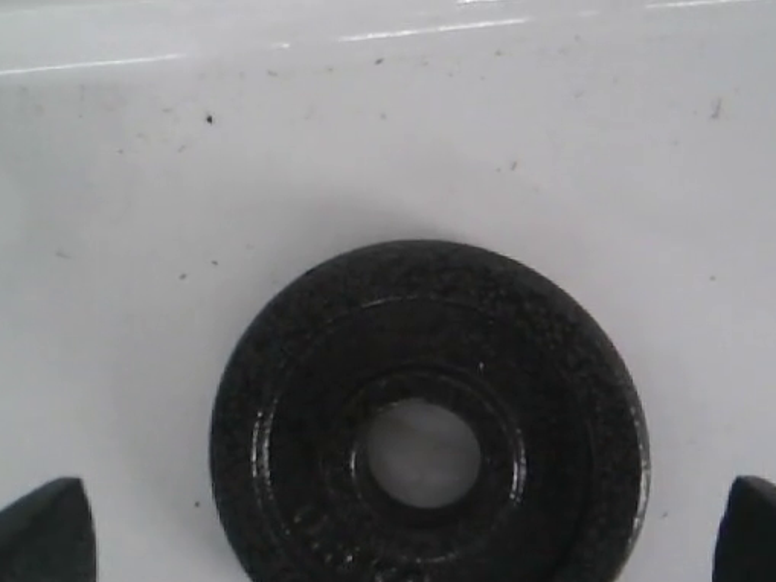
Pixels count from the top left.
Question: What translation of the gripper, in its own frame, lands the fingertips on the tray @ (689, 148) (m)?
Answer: right: 0.059, up: 0.052, forward: 0.059

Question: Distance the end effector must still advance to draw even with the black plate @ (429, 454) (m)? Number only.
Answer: 0.048

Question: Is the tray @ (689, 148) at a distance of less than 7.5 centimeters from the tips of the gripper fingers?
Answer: No.

